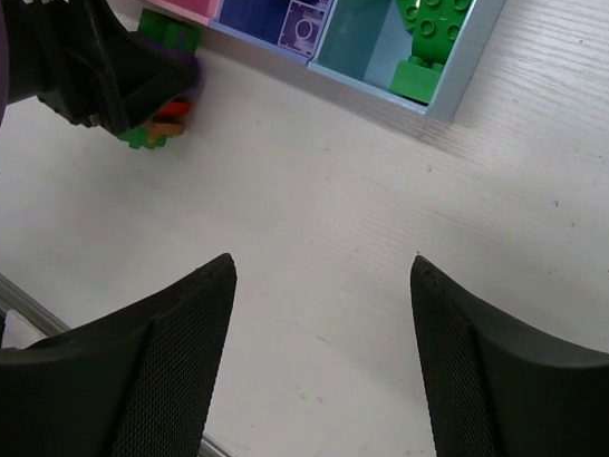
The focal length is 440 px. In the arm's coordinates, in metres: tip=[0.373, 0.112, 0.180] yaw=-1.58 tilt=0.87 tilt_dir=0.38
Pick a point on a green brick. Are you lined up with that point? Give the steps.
Green brick: pixel (415, 80)
Where the gripper would land if lowered straight down: (431, 218)
Gap right in the picture: about -0.004 m
Gap up in the picture: about 0.086 m
Picture right, in the arm's axes = (cos(yaw), sin(yaw)) = (cos(-1.58), sin(-1.58)) = (-0.009, -1.000)
Picture up, in the arm's axes = (-sin(yaw), cos(yaw)) = (1.000, -0.009)
Move = gap right * picture right + gap up * picture up = -0.004 * (-0.009, -1.000) + 0.086 * (1.000, -0.009) = (0.086, 0.003) m
New position = tip + move = (0.373, 0.112) + (0.086, 0.003) = (0.459, 0.115) m
Length of the move = sqrt(0.086^2 + 0.003^2) = 0.086 m
Lined up (within 0.02 m)? 0.086 >= 0.02, so no
